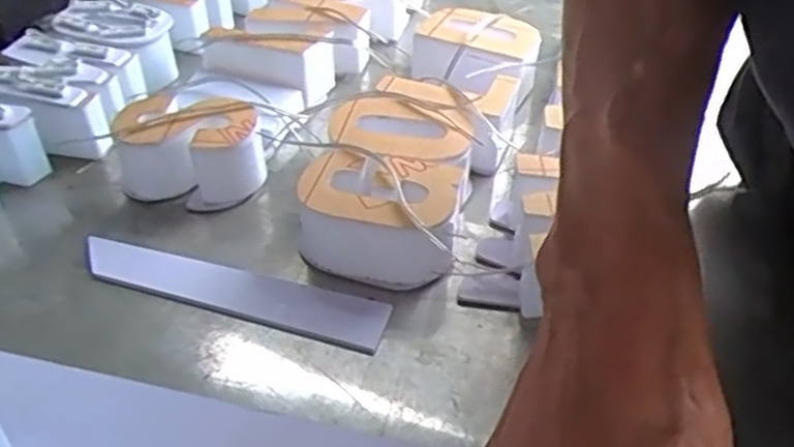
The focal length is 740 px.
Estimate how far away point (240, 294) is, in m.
0.40
